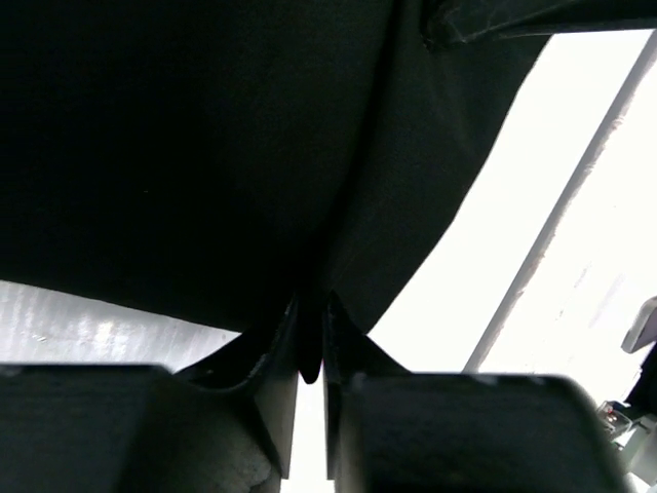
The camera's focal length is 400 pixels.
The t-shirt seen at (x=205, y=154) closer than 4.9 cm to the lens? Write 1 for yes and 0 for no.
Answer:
0
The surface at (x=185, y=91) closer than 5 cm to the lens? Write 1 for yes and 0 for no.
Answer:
0
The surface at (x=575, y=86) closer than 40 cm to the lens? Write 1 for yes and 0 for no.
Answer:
1
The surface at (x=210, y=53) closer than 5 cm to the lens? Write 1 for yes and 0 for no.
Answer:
0
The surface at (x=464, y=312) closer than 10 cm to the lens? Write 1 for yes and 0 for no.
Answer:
0
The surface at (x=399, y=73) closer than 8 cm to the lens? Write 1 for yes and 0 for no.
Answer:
0
